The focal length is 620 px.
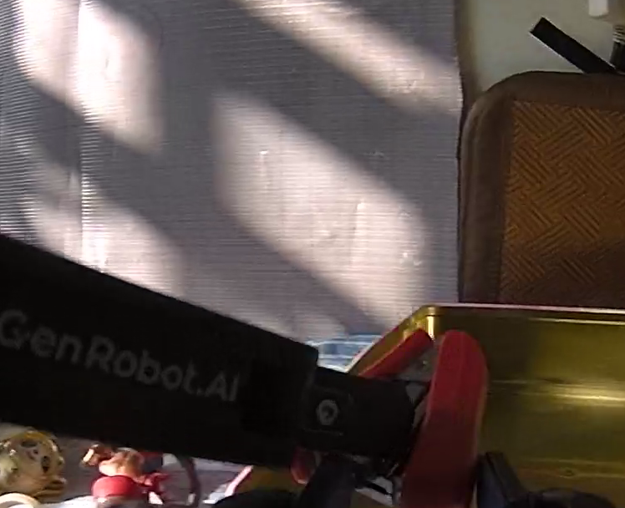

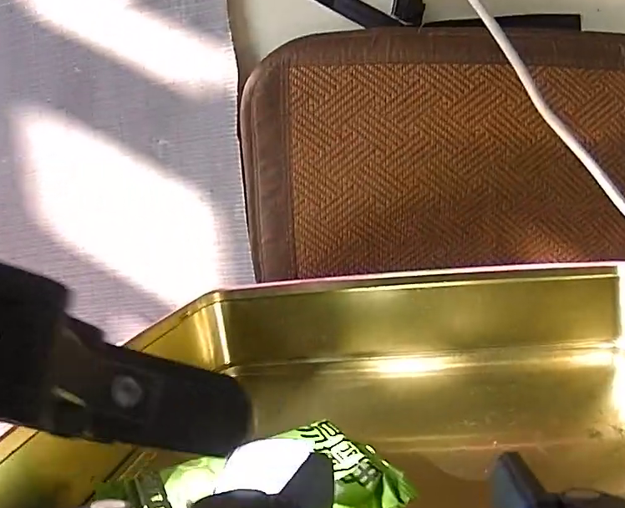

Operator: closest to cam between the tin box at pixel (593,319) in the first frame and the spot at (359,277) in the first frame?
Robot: the tin box at pixel (593,319) in the first frame
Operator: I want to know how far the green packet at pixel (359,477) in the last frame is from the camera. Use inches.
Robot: 9.8in
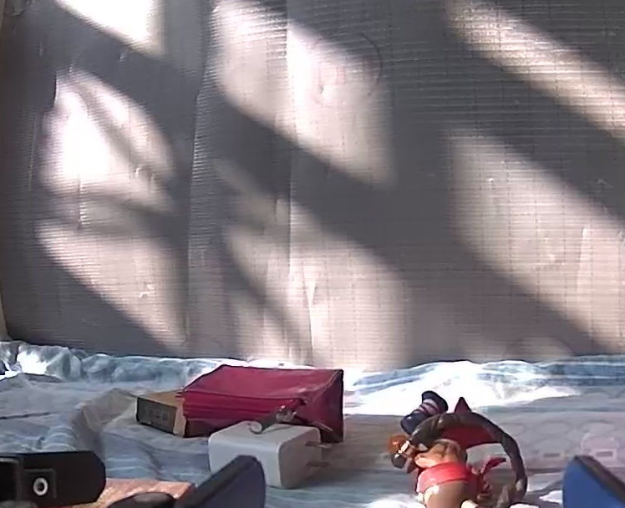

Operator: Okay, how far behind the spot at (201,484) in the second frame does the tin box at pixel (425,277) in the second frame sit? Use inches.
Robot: 6.2in
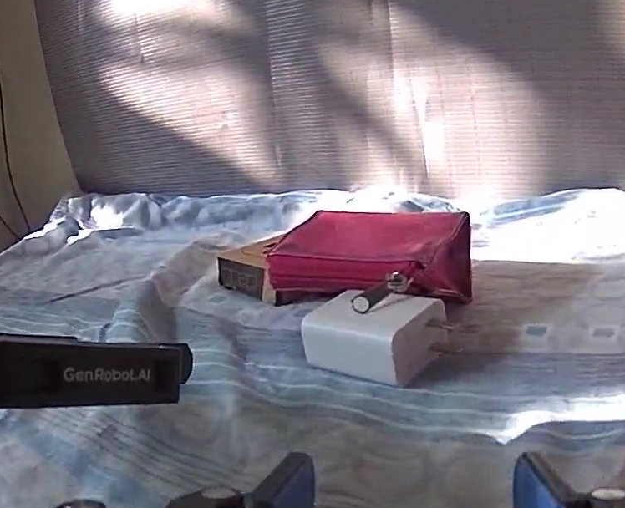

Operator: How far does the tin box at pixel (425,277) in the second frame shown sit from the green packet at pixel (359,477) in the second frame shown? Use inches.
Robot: 7.6in
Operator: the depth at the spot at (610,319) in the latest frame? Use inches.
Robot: 11.5in
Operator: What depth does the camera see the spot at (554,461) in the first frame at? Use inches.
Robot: 13.8in
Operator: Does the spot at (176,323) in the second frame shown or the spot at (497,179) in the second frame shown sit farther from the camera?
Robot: the spot at (497,179) in the second frame shown
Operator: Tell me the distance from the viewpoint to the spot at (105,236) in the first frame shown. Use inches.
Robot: 23.2in
